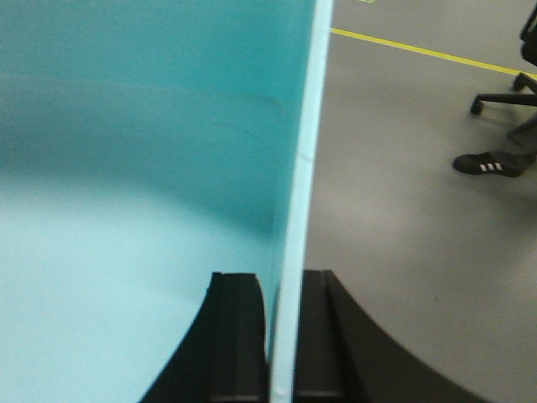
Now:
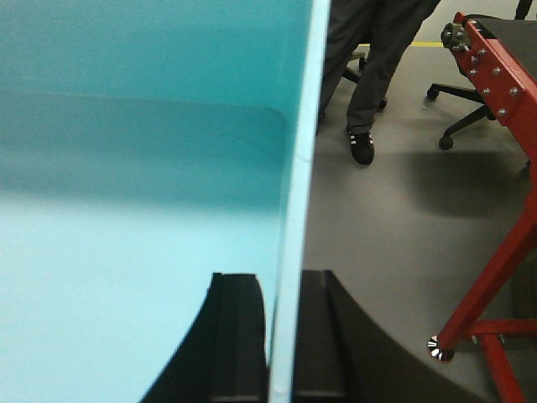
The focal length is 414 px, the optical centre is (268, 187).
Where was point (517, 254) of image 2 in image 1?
out of view
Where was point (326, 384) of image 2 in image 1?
on the gripper
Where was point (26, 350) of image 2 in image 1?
[145, 306]
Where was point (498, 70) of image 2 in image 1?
out of view
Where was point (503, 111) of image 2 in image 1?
out of view
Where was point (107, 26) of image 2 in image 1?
out of view
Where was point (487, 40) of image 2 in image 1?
out of view
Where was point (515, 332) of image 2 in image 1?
out of view
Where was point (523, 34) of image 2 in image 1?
out of view
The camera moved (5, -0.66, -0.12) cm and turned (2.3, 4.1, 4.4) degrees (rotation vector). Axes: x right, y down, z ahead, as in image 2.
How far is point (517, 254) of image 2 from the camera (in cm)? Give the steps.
In image 1: out of view, so can't triangulate
Depth by eye ≈ 95.2 cm
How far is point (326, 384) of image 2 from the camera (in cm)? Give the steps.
In image 1: it moves with the camera, so can't triangulate
Depth by eye ≈ 7.6 cm
